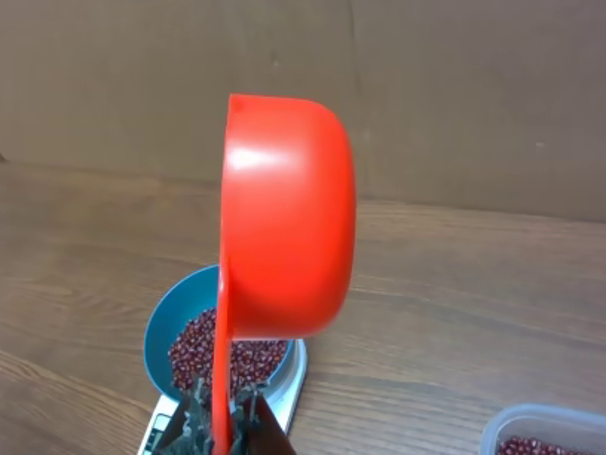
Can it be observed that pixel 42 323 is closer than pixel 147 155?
Yes

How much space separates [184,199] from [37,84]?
316mm

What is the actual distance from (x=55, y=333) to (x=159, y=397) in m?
0.230

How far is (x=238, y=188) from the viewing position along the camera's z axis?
0.286 ft

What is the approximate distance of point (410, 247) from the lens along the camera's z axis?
655 millimetres

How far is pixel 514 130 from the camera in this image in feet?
1.865

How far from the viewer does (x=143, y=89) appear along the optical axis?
694 millimetres

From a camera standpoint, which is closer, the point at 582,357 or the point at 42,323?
the point at 582,357

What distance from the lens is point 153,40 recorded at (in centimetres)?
61.9

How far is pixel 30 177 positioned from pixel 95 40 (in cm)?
43.3

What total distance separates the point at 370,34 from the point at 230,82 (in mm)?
197

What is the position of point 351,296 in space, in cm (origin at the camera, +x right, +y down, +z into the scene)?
(5.8, 8.7, 61.9)

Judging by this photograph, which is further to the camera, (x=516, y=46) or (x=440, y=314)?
(x=440, y=314)

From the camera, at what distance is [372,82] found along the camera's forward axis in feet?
1.883

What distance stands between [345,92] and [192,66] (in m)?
0.207

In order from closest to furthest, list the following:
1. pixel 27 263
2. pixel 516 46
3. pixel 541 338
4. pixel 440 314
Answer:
pixel 516 46
pixel 541 338
pixel 440 314
pixel 27 263

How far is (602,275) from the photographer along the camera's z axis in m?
0.583

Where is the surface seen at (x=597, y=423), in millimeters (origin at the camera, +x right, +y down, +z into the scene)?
(233, 157, 417)

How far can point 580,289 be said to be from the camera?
0.577m

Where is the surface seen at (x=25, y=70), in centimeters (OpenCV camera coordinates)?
(-45.7, -26.0, 74.2)

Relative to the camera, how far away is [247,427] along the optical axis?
0.074m

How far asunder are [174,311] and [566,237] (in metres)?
0.478

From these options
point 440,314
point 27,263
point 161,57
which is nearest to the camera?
point 440,314
